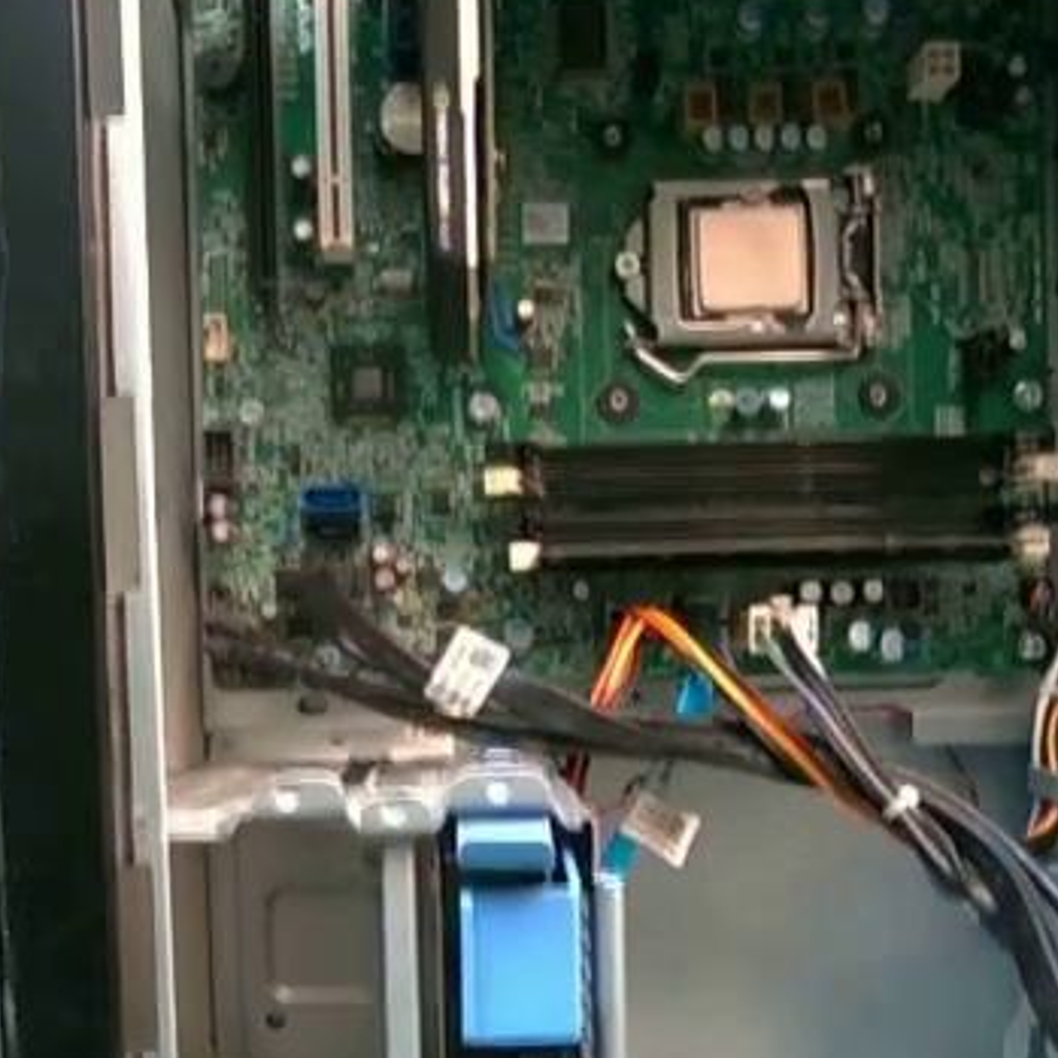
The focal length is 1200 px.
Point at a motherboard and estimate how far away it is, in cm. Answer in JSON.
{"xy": [622, 286], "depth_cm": 34.0}
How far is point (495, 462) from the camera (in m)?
0.328
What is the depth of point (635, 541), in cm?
32.9
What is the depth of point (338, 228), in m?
0.330
